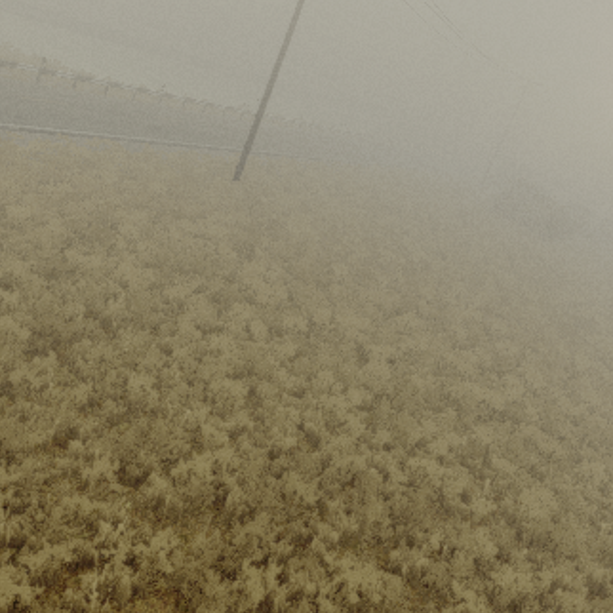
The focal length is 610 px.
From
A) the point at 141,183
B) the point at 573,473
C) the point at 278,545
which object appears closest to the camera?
the point at 278,545

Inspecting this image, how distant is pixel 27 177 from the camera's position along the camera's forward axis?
1766 centimetres

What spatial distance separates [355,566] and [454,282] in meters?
15.4

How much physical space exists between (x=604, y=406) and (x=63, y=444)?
44.5 feet

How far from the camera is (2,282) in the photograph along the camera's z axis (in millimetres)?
12403

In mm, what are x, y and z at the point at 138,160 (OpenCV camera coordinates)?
(-6259, -5688, 23486)

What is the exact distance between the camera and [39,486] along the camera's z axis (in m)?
8.41

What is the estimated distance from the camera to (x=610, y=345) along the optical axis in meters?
22.5

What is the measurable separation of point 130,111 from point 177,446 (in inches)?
992

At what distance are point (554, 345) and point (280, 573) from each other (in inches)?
548

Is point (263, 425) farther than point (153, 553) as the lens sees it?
Yes

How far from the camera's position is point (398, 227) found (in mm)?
28333

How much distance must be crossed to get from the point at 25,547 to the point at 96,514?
98 centimetres

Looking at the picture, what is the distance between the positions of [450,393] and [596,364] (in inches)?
317

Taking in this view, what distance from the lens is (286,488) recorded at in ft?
30.6

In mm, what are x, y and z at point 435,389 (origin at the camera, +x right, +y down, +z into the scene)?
(2883, 1698, 13620)

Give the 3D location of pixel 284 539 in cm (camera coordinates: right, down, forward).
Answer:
(-19, 294, 888)

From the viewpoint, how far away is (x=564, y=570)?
9762 millimetres

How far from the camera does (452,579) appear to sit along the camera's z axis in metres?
9.12

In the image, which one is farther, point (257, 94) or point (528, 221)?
point (257, 94)

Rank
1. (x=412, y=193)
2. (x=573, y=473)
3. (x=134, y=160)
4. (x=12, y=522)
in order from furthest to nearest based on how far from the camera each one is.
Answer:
(x=412, y=193) > (x=134, y=160) > (x=573, y=473) > (x=12, y=522)

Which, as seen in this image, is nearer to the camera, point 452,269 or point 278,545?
point 278,545
